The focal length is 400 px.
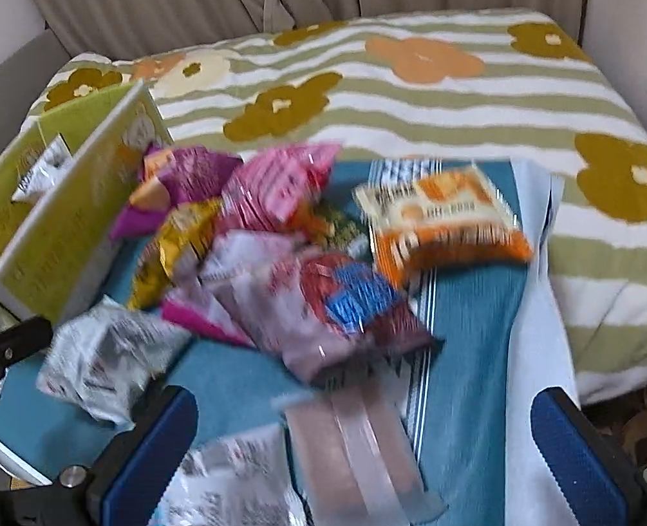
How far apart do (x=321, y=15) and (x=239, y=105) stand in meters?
0.654

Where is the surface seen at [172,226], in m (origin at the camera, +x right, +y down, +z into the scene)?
(-0.121, -0.029, 0.301)

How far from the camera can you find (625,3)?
679mm

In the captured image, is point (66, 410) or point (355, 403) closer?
point (355, 403)

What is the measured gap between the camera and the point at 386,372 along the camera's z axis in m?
0.265

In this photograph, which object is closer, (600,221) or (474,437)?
(474,437)

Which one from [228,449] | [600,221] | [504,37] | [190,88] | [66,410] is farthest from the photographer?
[190,88]

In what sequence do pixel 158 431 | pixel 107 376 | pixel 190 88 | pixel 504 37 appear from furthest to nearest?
pixel 190 88, pixel 504 37, pixel 107 376, pixel 158 431

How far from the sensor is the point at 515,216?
1.043ft

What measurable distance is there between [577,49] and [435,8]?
0.611 meters

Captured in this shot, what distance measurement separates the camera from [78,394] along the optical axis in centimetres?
24.1

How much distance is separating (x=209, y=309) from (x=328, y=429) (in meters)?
0.132

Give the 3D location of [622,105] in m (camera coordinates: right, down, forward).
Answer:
(0.681, -0.380, 0.672)

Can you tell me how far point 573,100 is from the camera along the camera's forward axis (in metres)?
0.690

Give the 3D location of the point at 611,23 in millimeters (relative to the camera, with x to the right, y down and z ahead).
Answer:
(844, -750, 794)

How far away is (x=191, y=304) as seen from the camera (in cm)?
29.6

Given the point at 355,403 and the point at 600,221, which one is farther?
the point at 600,221

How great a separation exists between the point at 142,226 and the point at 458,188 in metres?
0.281

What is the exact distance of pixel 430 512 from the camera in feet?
0.646

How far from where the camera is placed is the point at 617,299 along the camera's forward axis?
0.440 meters

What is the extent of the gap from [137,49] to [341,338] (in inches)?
70.85

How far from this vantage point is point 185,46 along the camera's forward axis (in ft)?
4.798

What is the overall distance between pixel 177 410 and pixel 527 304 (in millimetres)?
206
